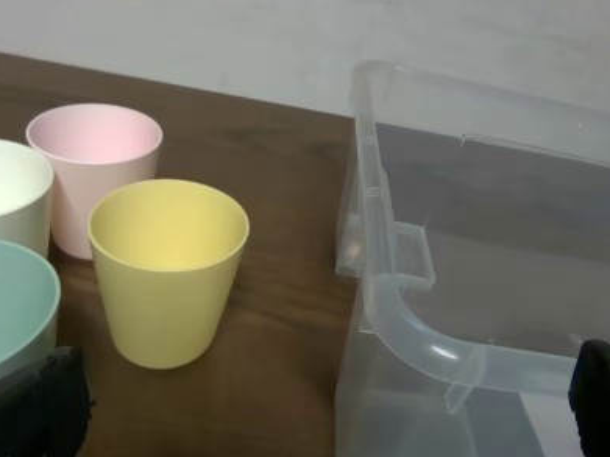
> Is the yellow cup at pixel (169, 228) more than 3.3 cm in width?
yes
